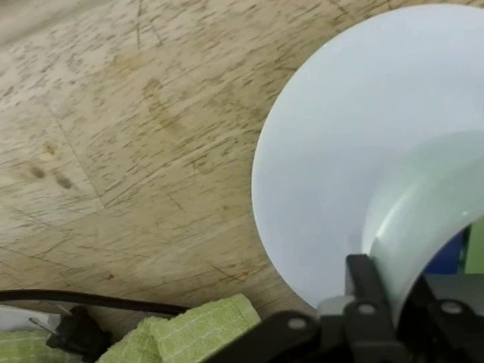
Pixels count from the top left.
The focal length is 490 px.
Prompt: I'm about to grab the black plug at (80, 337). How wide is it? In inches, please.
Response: 1.2 in

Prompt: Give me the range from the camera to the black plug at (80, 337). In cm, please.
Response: 27.7 cm

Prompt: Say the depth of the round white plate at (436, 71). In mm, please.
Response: 227 mm

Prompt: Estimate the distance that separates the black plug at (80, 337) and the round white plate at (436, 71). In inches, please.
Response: 9.2 in

